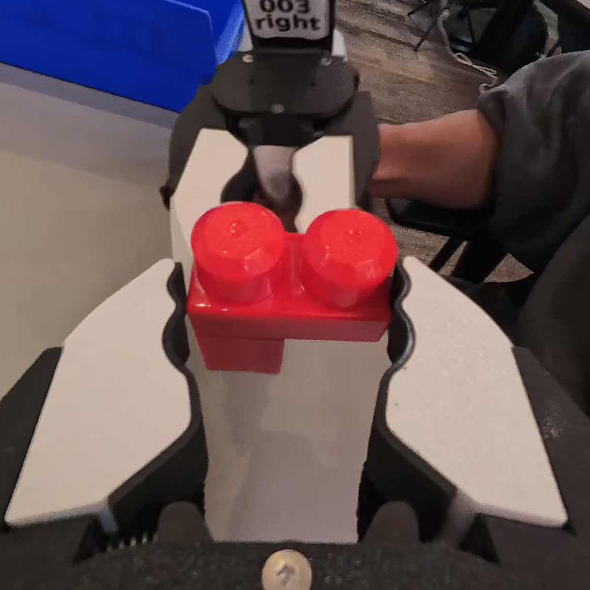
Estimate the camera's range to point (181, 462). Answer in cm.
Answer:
6.9 cm from the camera.
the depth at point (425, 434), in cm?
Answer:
About 7.1 cm from the camera.
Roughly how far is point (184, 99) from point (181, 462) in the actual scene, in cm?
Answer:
Roughly 39.7 cm in a straight line.
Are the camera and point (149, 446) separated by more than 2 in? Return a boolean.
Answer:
True
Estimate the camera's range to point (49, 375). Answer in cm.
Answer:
8.2 cm.
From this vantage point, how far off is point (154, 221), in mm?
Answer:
That's 320 mm.
